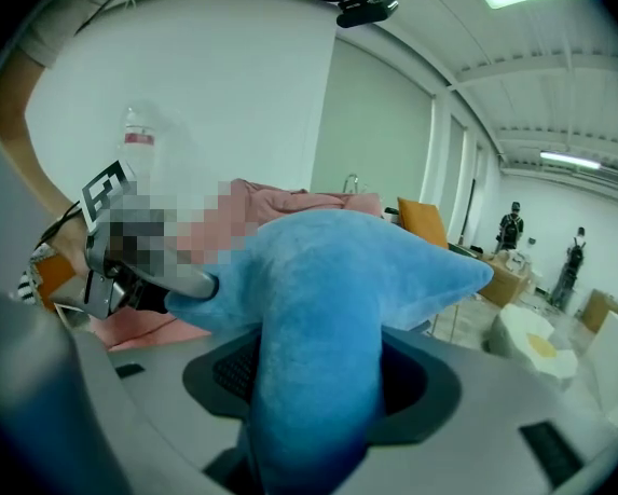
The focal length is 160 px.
I'm wondering how far the wall at (219, 110) is from the surface at (378, 118). Use a full sentence. -> A string stretched from the surface at (378, 118) to the wall at (219, 110) would measure 1317 millimetres.
Looking at this photo, what's the depth of the surface at (214, 157)? Use a full sentence. -> The depth at the surface at (214, 157) is 914 millimetres.
Measure the surface at (342, 189) to the surface at (358, 122), straight line. Use a full sentence. -> The surface at (358, 122) lies at a distance from the surface at (342, 189) of about 618 millimetres.
From this vantage point, how far off is the surface at (186, 141)? Use a full sentence. -> The depth of the surface at (186, 141) is 818 millimetres.
Guess how far the wall at (219, 110) is from the lens. Use a full sentence. -> Along the camera's viewing axis, the wall at (219, 110) is 806 millimetres out.
What distance is the surface at (342, 189) from the camera at? Use a full sentence. -> Measured from the camera, the surface at (342, 189) is 1319 millimetres away.
the depth at the surface at (378, 118)? Use a full sentence. -> The distance from the camera to the surface at (378, 118) is 1188 millimetres.
